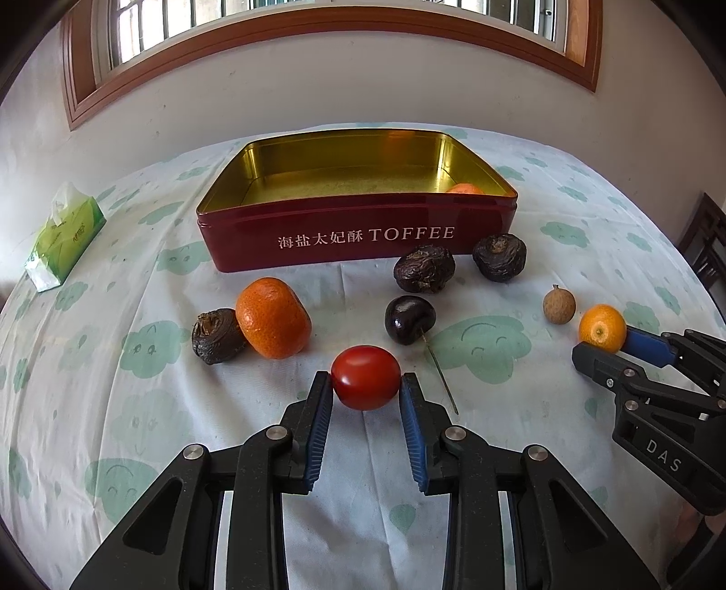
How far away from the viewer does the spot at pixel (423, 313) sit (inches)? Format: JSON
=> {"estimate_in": 5.7}
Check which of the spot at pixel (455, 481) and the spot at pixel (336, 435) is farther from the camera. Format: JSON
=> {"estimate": "spot at pixel (336, 435)"}
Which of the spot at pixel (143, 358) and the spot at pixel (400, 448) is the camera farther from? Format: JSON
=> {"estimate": "spot at pixel (143, 358)"}
